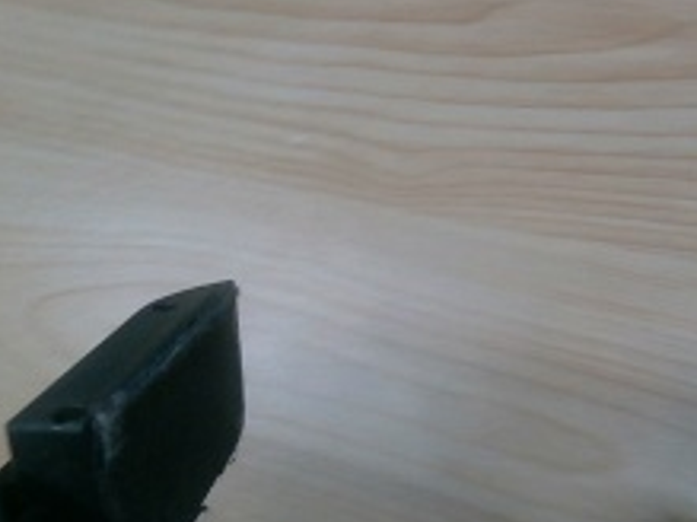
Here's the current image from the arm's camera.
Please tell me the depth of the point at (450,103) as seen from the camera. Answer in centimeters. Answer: approx. 18.3 cm
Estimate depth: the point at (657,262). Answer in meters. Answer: approx. 0.142 m
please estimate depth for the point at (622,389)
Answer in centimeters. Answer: approx. 12.6 cm
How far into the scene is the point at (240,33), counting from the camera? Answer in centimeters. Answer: approx. 21.7 cm
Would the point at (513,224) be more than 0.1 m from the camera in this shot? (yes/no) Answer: yes
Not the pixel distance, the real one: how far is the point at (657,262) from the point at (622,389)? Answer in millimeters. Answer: approx. 33 mm
